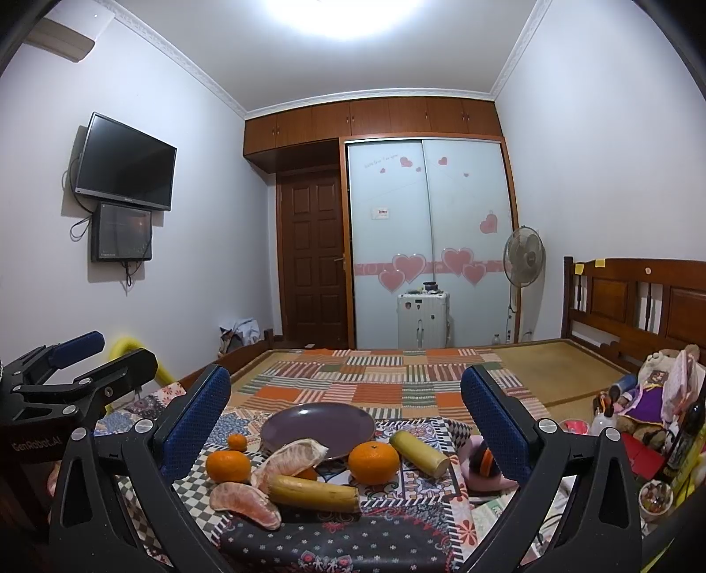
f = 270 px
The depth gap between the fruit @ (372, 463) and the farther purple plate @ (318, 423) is 16.7 centimeters.
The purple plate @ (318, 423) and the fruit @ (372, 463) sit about 18.8 centimeters from each other.
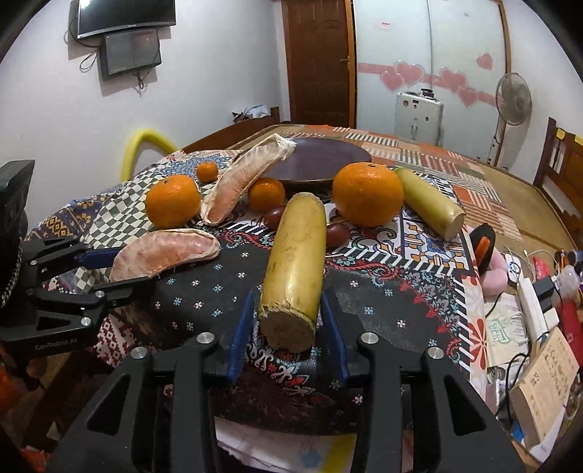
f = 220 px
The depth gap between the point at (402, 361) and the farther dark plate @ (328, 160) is 24.3 centimeters.
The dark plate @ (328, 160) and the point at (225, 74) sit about 191.9 centimeters from each other.
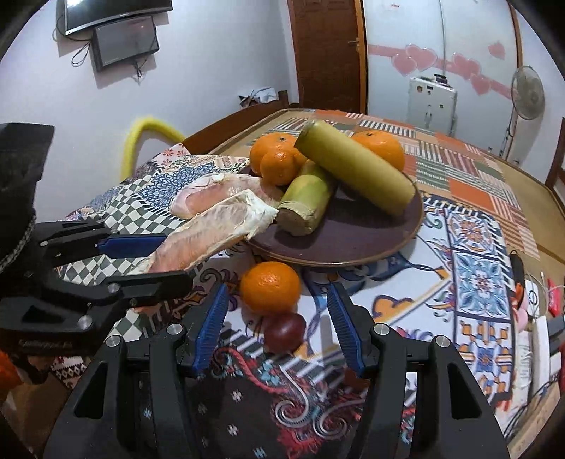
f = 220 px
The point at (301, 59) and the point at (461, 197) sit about 253.3 centimeters from each other.
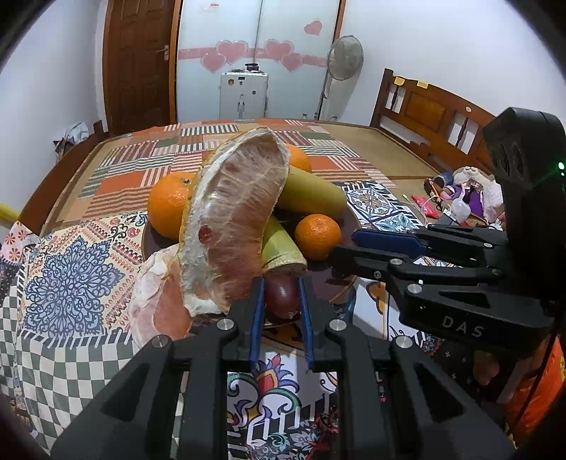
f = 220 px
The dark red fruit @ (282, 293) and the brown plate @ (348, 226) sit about 11.0 centimeters from each other.
